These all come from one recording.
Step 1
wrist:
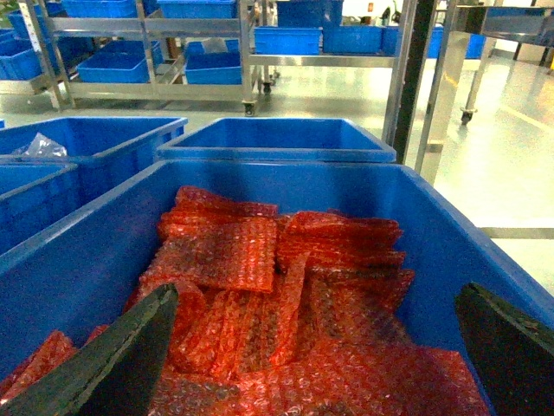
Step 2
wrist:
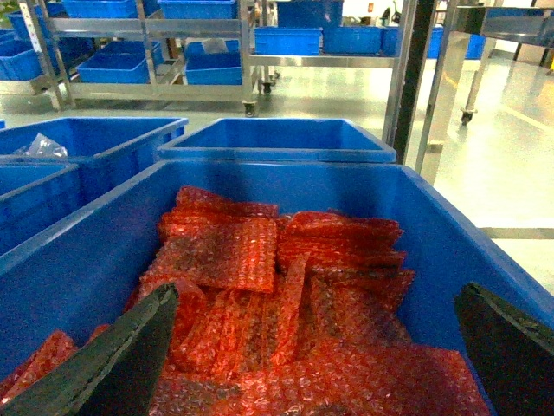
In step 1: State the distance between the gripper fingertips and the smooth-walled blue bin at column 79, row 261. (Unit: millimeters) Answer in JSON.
{"estimate_mm": 266}

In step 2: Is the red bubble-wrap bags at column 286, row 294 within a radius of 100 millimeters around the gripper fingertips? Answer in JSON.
{"estimate": false}

